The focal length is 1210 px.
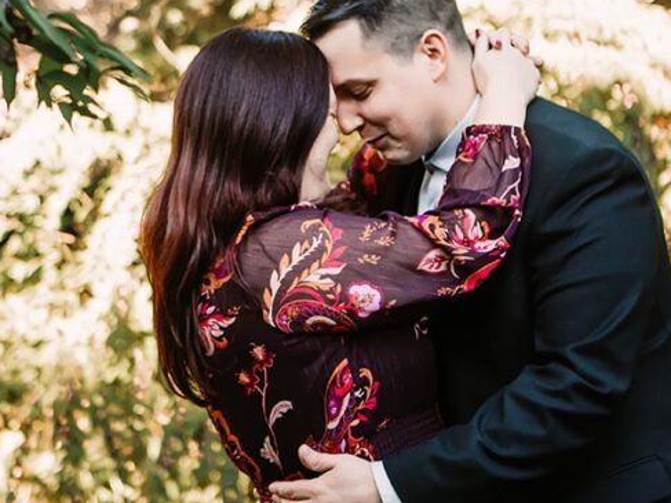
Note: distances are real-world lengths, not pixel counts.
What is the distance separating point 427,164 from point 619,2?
2040 millimetres

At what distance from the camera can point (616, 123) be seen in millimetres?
4013

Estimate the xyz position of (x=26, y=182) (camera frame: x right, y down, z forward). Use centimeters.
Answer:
(-121, -27, 474)

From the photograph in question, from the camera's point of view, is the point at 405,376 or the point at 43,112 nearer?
the point at 405,376

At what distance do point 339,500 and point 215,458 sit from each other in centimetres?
233

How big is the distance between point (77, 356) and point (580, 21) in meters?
2.16

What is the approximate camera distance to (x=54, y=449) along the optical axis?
4495 mm

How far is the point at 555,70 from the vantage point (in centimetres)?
388

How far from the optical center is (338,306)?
1.96 meters

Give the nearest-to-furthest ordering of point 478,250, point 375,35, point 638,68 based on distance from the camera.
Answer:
point 478,250, point 375,35, point 638,68

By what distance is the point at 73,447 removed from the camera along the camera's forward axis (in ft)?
14.5

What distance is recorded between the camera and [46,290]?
15.5ft

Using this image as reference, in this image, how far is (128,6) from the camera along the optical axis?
6.38 meters

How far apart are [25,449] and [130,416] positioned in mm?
446

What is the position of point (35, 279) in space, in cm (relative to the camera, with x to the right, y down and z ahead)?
(-122, 11, 492)

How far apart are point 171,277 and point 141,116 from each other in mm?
2457

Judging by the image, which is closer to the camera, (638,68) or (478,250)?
(478,250)

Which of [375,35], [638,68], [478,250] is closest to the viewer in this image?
[478,250]

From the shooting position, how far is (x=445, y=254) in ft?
6.55

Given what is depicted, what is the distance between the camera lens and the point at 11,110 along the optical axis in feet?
15.9

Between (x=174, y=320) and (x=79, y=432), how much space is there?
2.44m

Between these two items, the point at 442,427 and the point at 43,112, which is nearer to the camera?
the point at 442,427

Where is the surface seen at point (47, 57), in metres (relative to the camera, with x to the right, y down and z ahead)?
(-0.34, -0.23, 1.40)
